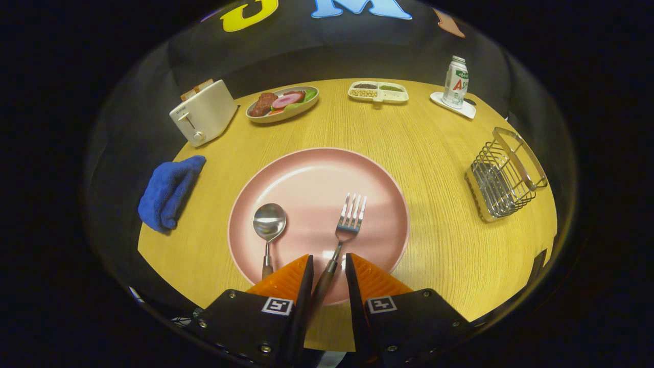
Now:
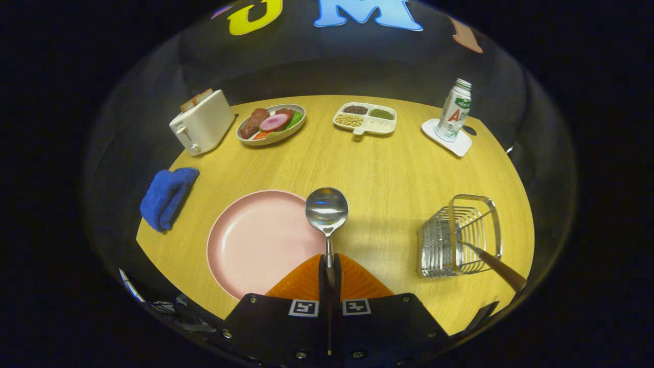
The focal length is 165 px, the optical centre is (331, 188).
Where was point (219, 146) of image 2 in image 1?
[226, 132]
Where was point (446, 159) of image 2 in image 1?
[460, 120]
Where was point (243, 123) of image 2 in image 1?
[252, 106]
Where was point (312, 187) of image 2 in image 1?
[348, 146]
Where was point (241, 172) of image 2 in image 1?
[259, 147]
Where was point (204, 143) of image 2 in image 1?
[208, 130]
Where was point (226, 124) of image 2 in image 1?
[230, 113]
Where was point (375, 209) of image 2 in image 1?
[421, 161]
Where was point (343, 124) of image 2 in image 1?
[359, 96]
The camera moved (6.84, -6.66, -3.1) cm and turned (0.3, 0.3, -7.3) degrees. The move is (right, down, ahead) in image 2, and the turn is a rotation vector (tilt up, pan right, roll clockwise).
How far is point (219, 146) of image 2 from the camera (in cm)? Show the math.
In image 1: (226, 132)
Lens distortion: too large to triangulate
Depth by eye ≈ 39.7 cm
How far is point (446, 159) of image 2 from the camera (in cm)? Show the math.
In image 1: (460, 120)
Lens distortion: too large to triangulate
Depth by eye ≈ 30.4 cm
